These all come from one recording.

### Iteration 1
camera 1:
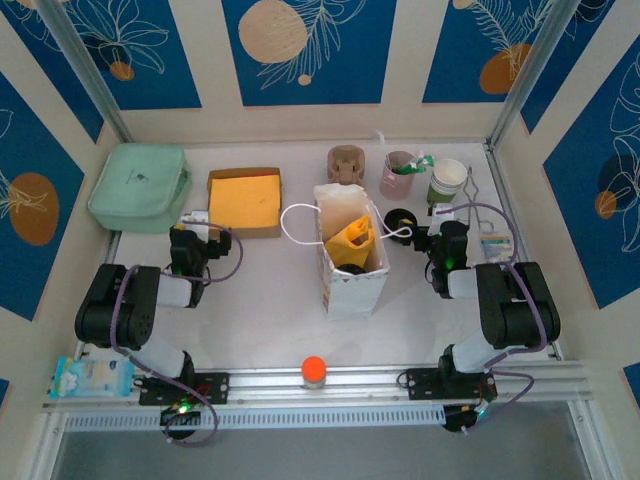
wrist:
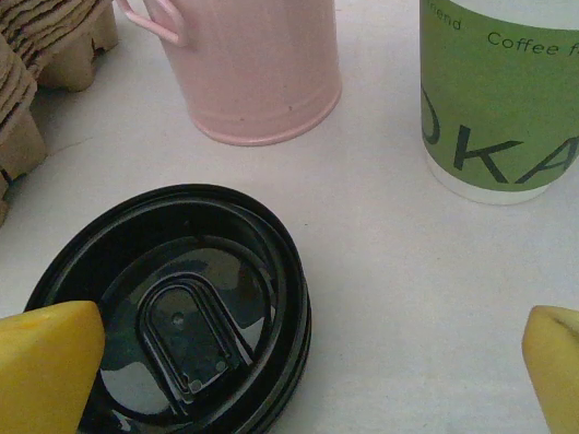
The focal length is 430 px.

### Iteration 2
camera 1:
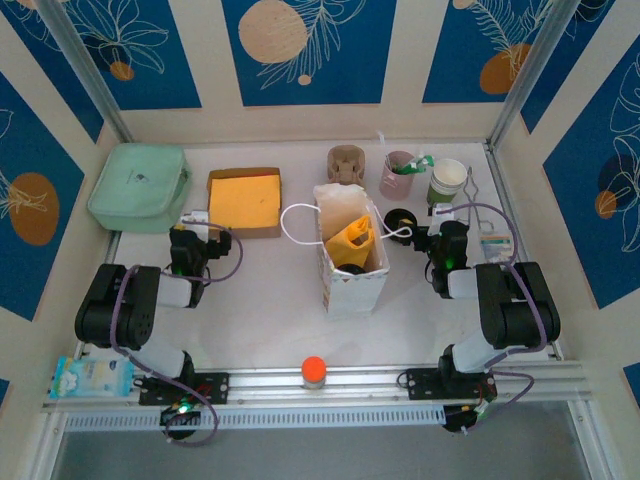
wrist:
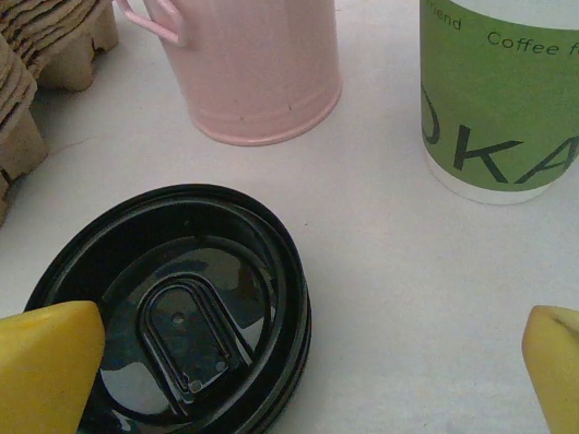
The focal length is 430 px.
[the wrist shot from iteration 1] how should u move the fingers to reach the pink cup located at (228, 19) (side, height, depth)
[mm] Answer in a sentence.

The fingertips will meet the pink cup located at (228, 19) after a gripper-frame move of 34 mm to the left, 50 mm up and 110 mm forward.


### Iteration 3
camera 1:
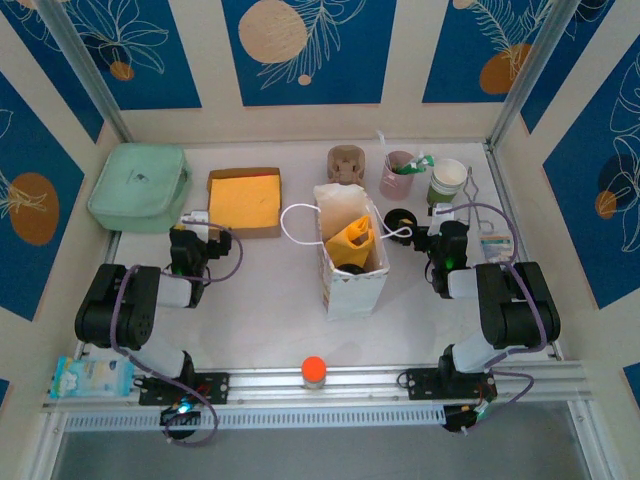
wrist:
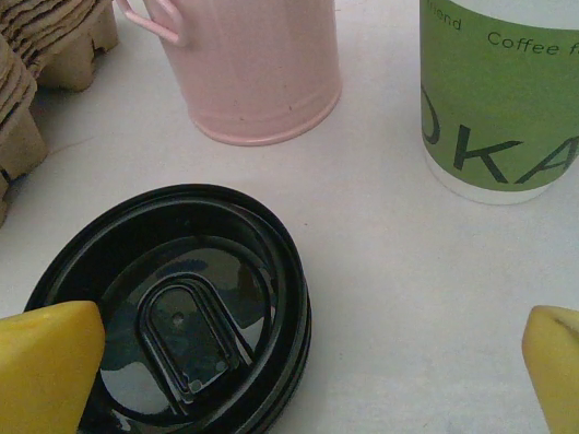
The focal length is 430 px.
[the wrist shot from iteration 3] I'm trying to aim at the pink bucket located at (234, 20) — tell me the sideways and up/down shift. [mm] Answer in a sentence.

Before approaching the pink bucket located at (234, 20), the arm must first move 32 mm to the left and 49 mm up.

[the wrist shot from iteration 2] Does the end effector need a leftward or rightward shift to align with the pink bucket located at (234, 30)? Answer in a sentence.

With respect to the fingers, the pink bucket located at (234, 30) is located on the left.

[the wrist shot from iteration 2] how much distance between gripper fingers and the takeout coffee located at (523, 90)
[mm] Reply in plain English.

Distance from the fingertips to the takeout coffee located at (523, 90): 95 mm.

